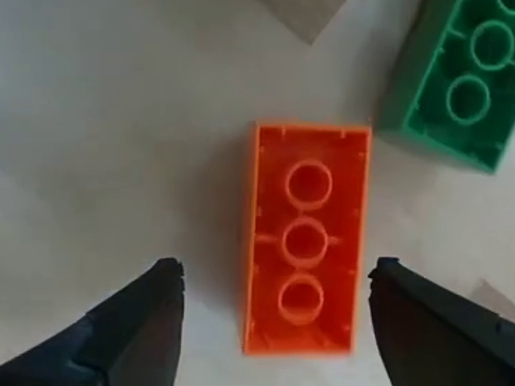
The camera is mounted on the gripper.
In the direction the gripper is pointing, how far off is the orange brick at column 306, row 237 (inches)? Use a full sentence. To be level with the orange brick at column 306, row 237, the gripper must still advance 0.7 inches.
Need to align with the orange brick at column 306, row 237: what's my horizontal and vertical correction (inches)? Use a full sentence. For a straight-on approach to the orange brick at column 306, row 237, shift the end effector 0.4 inches right and 0.1 inches up.
